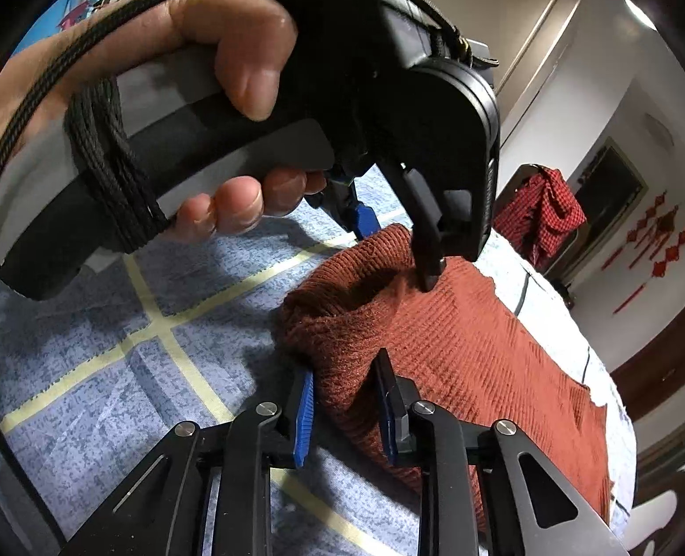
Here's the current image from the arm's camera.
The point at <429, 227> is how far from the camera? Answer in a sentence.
The distance between the lens and the point at <429, 227> is 105 mm.
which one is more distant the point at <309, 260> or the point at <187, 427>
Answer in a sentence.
Of the point at <309, 260> and the point at <187, 427>, the one sitting further away is the point at <309, 260>.
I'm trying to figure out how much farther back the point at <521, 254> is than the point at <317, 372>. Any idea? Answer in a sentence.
The depth gap between the point at <317, 372> and the farther point at <521, 254> is 742 mm.
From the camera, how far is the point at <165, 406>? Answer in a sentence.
Relative to the camera, the point at <165, 406> sits at a depth of 77 mm.
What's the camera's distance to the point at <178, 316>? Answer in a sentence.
The photo places the point at <178, 316> at a depth of 102 mm.
